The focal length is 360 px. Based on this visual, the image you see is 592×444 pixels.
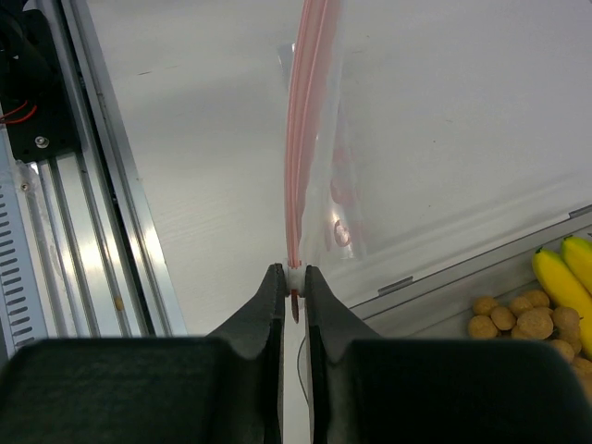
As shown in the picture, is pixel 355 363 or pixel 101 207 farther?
pixel 101 207

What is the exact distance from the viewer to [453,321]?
41.1cm

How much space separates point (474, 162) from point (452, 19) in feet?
0.726

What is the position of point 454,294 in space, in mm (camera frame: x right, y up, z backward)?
(180, -80, -418)

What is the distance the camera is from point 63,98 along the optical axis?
0.427 m

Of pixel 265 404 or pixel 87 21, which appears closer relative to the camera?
pixel 265 404

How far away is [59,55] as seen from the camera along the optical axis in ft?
1.482

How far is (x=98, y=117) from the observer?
439mm

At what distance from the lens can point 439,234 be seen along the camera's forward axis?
43.6cm

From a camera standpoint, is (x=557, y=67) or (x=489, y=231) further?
(x=557, y=67)

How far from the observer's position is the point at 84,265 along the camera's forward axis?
0.393 metres

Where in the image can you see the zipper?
(305, 139)

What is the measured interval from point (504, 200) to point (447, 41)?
0.240 metres

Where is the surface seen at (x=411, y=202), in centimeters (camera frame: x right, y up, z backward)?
(13.6, 2.9, -44.3)

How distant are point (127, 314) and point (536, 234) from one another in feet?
1.613

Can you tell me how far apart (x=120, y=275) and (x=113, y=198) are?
90mm

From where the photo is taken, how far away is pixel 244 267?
40.6 cm

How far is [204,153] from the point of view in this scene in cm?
43.5
